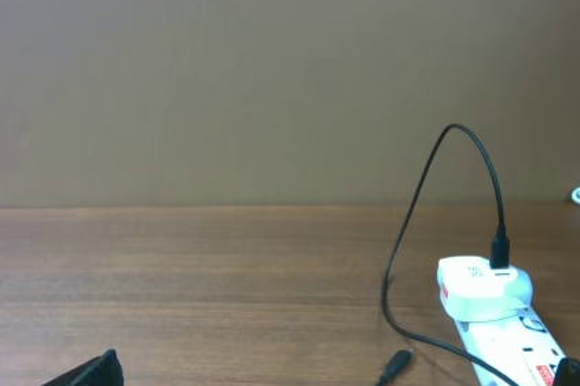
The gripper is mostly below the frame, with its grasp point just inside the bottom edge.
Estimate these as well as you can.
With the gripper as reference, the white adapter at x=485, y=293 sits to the right.
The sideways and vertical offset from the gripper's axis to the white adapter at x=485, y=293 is 11.3 cm right and 12.4 cm down.
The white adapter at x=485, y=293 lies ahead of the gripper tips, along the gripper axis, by 21.4 cm.
